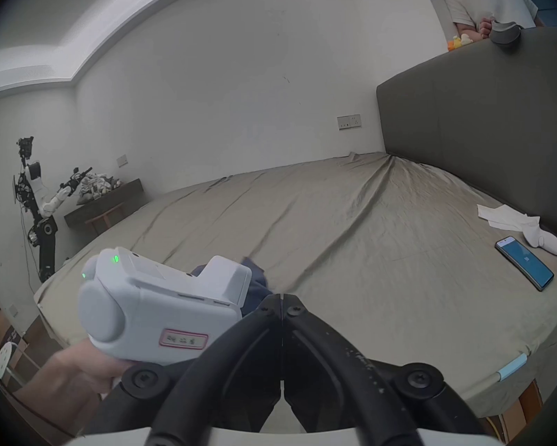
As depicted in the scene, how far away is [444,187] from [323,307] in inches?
24.62

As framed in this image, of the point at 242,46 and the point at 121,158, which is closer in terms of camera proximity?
the point at 242,46

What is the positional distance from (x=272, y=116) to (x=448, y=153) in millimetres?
1167

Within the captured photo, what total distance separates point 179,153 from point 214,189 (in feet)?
2.025

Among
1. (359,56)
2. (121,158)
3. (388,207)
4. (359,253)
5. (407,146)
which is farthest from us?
(121,158)

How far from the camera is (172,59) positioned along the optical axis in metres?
1.119

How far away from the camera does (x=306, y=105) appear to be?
1.246 metres

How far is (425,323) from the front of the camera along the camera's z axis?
20.4cm

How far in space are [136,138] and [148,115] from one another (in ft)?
0.879

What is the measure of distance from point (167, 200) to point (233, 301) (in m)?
1.437

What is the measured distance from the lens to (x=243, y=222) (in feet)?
2.182

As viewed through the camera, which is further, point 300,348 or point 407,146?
point 407,146

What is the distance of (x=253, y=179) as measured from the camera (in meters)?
1.242

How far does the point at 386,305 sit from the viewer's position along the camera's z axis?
0.258 metres

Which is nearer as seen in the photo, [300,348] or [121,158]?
[300,348]

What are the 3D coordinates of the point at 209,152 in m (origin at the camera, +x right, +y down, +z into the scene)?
(-0.570, -0.569, 1.482)

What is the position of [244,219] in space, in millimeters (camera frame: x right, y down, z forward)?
(-119, -10, 683)

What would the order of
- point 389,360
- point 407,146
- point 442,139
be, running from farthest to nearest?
point 407,146 → point 442,139 → point 389,360

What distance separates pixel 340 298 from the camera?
0.979 feet

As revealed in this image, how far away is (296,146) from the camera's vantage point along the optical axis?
4.589 feet

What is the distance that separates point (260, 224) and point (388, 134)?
3.722 ft

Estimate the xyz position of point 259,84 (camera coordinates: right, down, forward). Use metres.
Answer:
(-0.152, -1.009, 1.206)

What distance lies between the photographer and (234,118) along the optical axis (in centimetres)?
134.0
